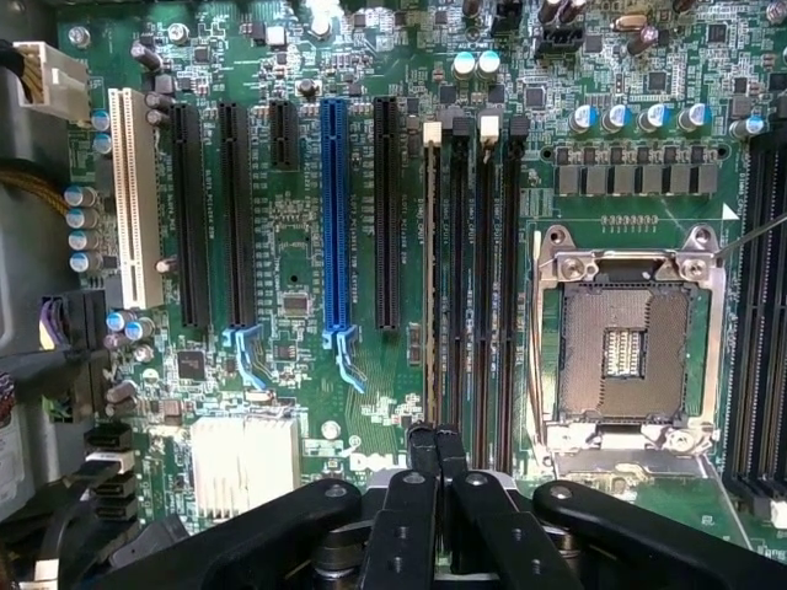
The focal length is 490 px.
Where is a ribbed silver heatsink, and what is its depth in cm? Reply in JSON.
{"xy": [245, 462], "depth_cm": 20.3}
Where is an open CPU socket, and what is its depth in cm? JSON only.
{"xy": [624, 349], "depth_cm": 19.5}
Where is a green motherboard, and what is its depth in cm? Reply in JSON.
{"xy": [406, 382], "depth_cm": 20.4}
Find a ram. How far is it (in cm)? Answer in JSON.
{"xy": [432, 264], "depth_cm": 19.2}
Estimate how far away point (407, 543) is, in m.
0.08
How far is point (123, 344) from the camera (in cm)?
20.4
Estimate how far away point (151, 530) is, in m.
0.17
